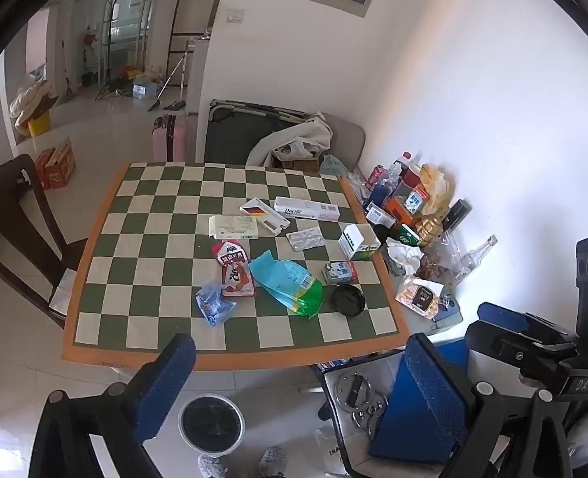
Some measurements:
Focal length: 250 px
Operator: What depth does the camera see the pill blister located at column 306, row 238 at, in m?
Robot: It's 0.753 meters away.
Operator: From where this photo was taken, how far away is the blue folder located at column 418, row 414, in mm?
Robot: Close to 598 millimeters.
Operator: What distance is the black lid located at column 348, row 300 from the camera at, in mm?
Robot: 643 millimeters from the camera.
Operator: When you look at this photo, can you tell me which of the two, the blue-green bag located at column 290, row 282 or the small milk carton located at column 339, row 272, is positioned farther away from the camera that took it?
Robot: That's the small milk carton.
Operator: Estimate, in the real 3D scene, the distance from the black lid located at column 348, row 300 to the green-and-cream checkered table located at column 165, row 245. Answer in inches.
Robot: It's about 19.9 inches.
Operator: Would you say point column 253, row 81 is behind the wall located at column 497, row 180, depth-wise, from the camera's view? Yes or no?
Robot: yes
